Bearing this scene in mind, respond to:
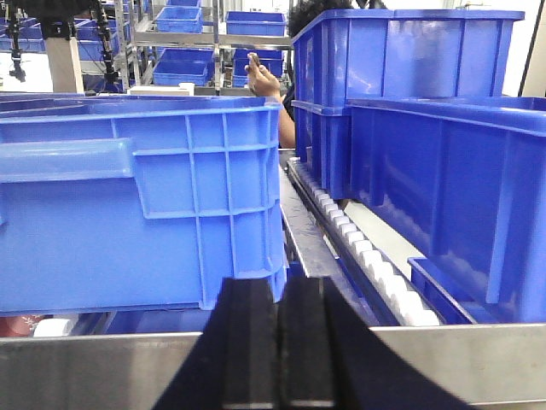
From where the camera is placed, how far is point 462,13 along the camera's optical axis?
0.699 m

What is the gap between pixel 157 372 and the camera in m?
0.290

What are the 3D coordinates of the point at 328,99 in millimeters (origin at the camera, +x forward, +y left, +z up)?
(755, -99, 164)

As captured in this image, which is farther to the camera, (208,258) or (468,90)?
(468,90)

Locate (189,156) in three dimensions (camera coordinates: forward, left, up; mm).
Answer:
(301, 59, 24)

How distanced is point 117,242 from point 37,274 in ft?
0.222

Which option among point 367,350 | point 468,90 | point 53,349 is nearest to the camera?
point 367,350

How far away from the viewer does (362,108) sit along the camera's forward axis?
66.1 centimetres

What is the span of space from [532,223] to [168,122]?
0.256m

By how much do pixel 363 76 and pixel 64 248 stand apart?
1.852 feet

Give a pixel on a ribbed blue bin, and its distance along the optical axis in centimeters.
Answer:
(141, 222), 31.6 centimeters

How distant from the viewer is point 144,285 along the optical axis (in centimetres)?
33.5

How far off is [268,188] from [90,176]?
0.126 meters

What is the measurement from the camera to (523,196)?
0.965 feet

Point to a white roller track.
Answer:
(367,256)

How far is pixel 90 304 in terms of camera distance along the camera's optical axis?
1.102 ft

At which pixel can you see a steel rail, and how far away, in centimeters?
(103, 367), 28.5 centimeters

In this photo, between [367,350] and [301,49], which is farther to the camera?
[301,49]

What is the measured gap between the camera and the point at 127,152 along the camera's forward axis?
0.287 metres

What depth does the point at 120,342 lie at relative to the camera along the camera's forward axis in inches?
11.24
